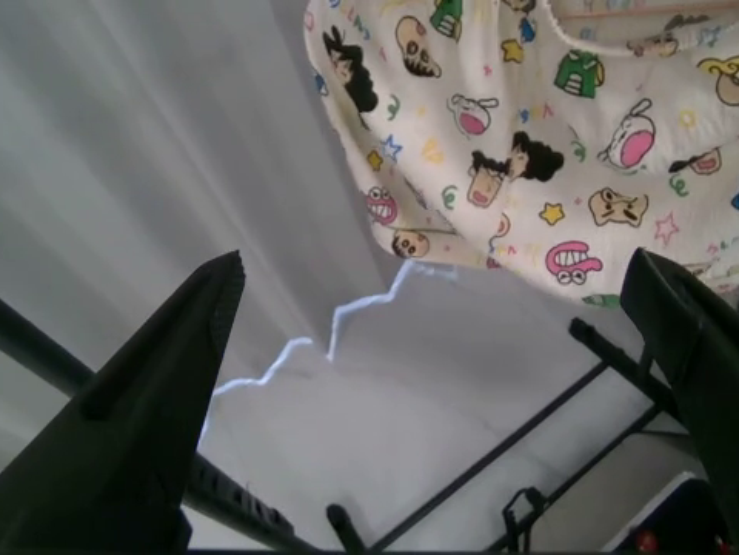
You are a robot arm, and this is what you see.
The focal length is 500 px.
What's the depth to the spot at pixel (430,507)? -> Its depth is about 40.5 inches.
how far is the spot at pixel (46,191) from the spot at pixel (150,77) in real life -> The distance is about 9.7 inches.
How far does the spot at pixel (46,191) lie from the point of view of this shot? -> Approximately 32.7 inches.
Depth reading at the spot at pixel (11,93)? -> 28.9 inches, roughly.
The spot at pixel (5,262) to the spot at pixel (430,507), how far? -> Around 35.2 inches.
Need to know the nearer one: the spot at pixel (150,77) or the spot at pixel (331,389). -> Pretty sure it's the spot at pixel (150,77).
